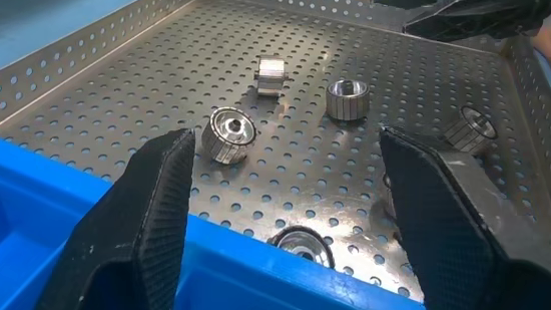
The blue tray seen at (x=229, y=264) is where the metal roller needs to go. Does it have to move closer to the camera or farther from the camera?
=> Closer
With the gripper camera view in mind, would the metal roller be narrower than 20 mm?
=> Nope
In the picture, does the path from the metal roller to the blue tray seen at (x=229, y=264) go down or up?
=> Down
